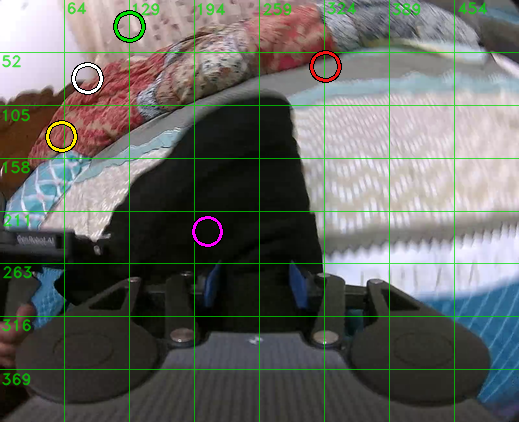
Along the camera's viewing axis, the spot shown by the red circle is 497 mm out.
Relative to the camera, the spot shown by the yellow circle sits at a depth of 742 mm.
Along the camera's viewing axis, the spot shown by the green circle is 960 mm out.
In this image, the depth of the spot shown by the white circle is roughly 1100 mm.
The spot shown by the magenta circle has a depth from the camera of 145 mm.
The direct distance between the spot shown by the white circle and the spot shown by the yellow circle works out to 690 mm.
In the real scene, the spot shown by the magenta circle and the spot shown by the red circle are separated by 541 mm, point to point.
